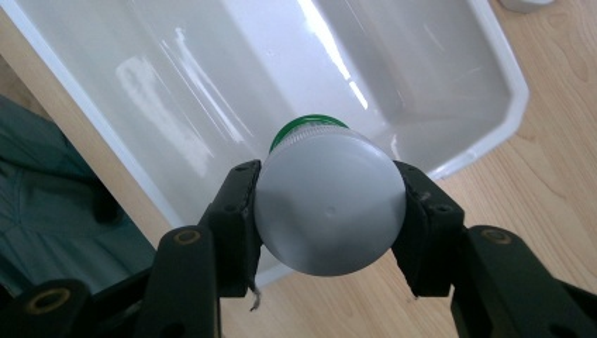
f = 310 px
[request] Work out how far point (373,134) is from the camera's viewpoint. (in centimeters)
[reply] 26.8 centimeters
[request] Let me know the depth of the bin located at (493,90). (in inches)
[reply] 9.3 inches
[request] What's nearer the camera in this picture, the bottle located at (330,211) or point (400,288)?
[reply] the bottle located at (330,211)
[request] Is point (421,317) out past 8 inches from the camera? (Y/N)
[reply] Y
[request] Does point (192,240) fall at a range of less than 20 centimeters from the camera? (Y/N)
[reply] Y
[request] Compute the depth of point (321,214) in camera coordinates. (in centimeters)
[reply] 8.2 centimeters
